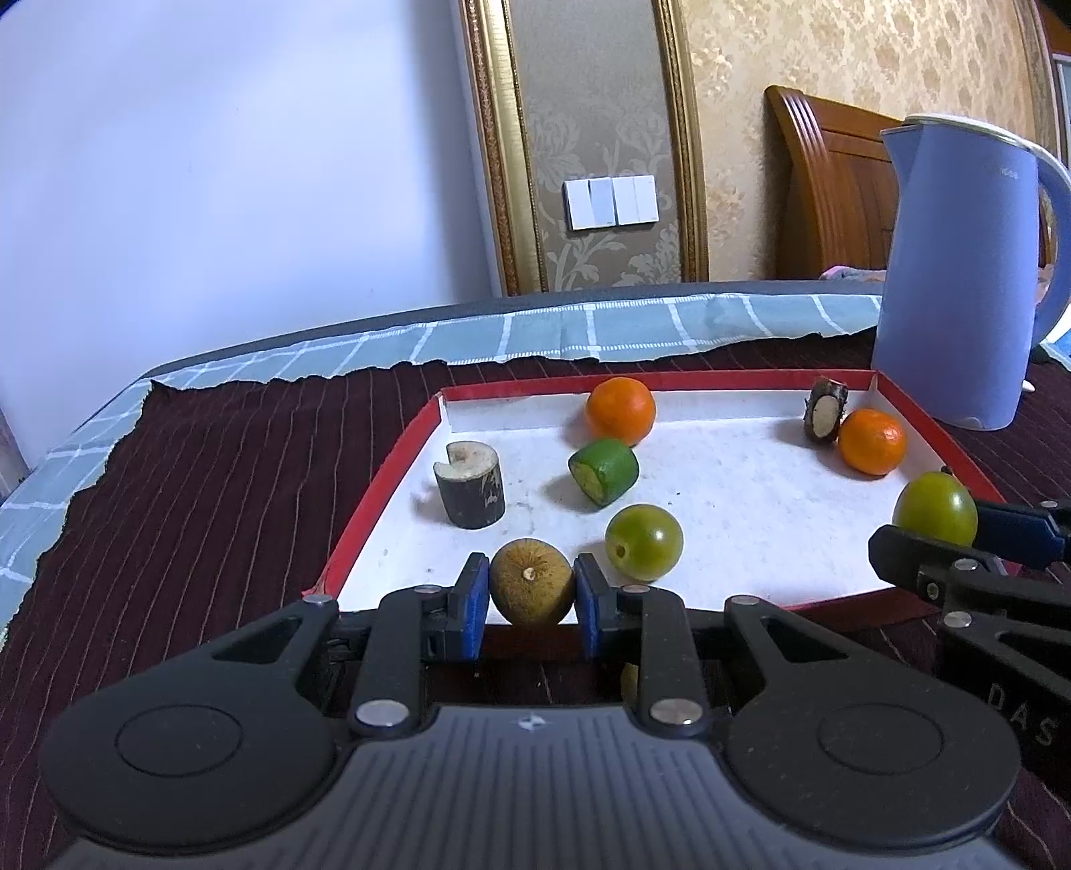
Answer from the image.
The distance separating the light blue checked cloth at (x=619, y=330) and the green fruit at (x=644, y=539) is roughly 0.33 metres.
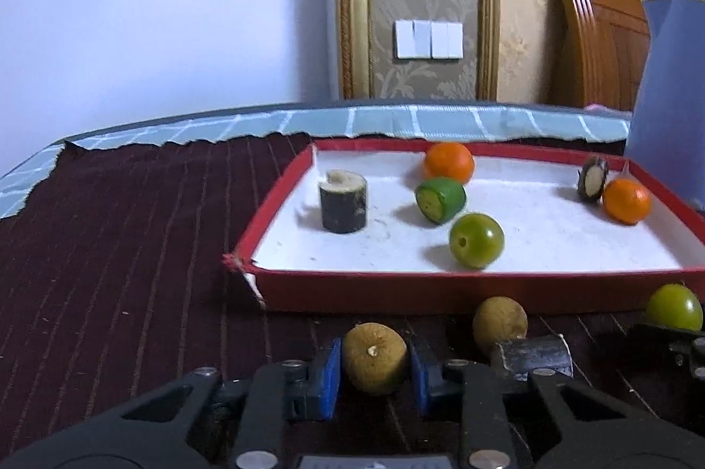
The distance separating the light blue checked cloth at (x=444, y=120) and the green fruit at (x=476, y=237) is roughly 0.35 metres.
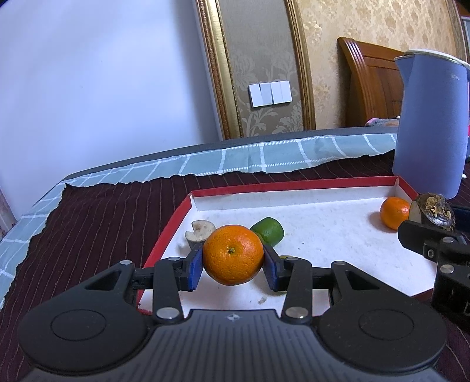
The distance separating the red-rimmed white tray at (x=330, y=219) and the mandarin at (x=232, y=251) is roughly 0.18 metres.
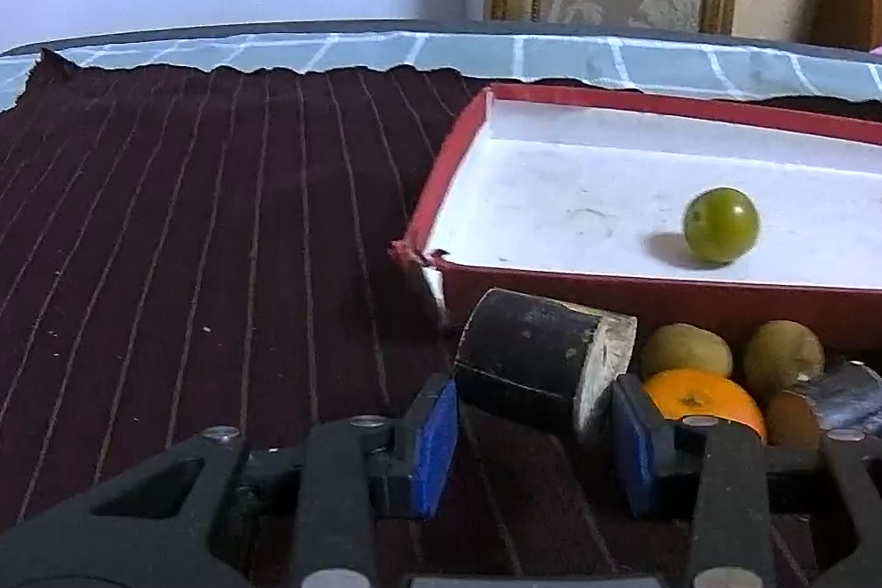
The distance separating the green fruit at (x=720, y=221) and the red-edged white tray at (x=562, y=193) is roughly 0.09 metres.
